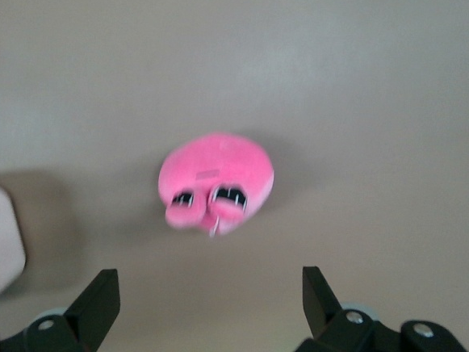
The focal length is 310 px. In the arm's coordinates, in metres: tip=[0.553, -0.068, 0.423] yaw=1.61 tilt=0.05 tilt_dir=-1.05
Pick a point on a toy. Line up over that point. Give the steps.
Toy: pixel (215, 178)
Where the gripper would land: (232, 171)
Offset right in the picture ≈ -0.023 m
Offset up in the picture ≈ -0.008 m
Picture right, in the arm's axes = (cos(yaw), sin(yaw)) = (cos(1.61), sin(1.61)) = (-0.039, 0.999)
Picture up, in the arm's axes = (-sin(yaw), cos(yaw)) = (-0.999, -0.039)
Move = offset right × picture right + offset up × picture up = -0.023 × (-0.039, 0.999) + (-0.008) × (-0.999, -0.039) = (0.009, -0.023) m
Target = tip + move = (0.553, -0.068) + (0.009, -0.023) = (0.562, -0.091) m
Distance to move = √(0.009² + (-0.023)²) = 0.025 m
Lined up already (within 0.02 m)? 0.025 ≥ 0.02, so no
